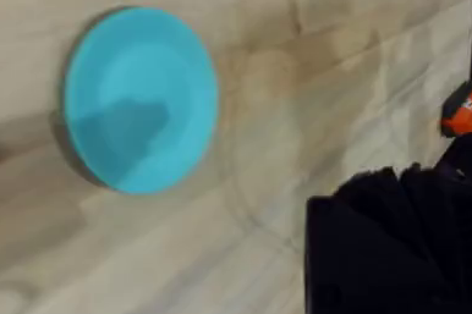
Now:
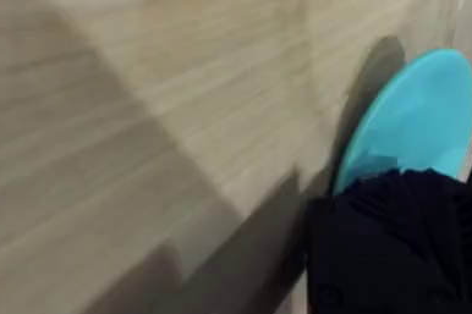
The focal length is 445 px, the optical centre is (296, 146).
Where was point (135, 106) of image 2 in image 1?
out of view
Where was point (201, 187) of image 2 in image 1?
out of view
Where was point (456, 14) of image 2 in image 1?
out of view
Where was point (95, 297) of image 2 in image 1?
out of view
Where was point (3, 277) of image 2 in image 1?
out of view
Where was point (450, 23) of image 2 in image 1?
out of view
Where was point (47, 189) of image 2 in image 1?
out of view
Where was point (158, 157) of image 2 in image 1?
out of view
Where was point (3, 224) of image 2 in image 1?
out of view
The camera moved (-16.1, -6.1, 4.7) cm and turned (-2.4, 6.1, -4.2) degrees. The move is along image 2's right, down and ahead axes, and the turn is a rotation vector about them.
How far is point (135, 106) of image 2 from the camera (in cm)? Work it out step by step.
Same point in image 1: out of view, so can't triangulate
Depth ≈ 7.7 cm
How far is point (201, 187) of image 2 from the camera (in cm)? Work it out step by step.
Same point in image 1: out of view, so can't triangulate
Depth ≈ 10.0 cm
